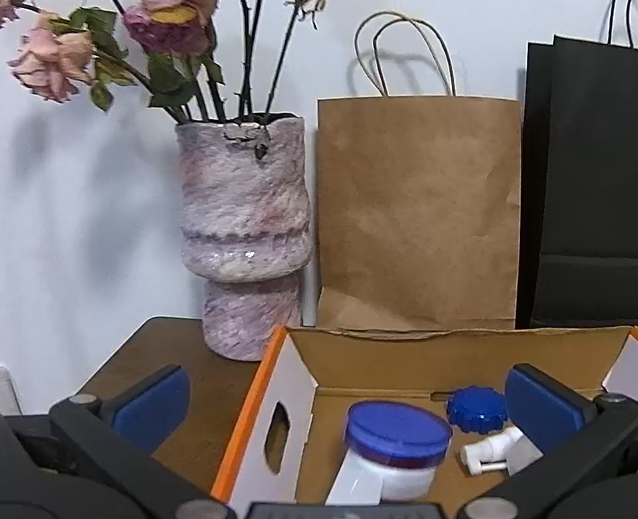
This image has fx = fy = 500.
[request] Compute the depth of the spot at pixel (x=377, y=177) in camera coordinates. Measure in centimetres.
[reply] 47.7 centimetres.
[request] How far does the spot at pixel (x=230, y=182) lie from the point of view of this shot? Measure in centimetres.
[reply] 42.5 centimetres.
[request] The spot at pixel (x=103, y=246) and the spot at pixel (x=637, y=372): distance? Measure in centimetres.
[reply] 62.8 centimetres.
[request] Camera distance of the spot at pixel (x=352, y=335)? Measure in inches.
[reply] 16.5 inches.
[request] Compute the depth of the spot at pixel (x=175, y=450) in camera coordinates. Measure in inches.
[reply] 14.5 inches.
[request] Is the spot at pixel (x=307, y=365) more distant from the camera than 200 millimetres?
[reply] Yes.
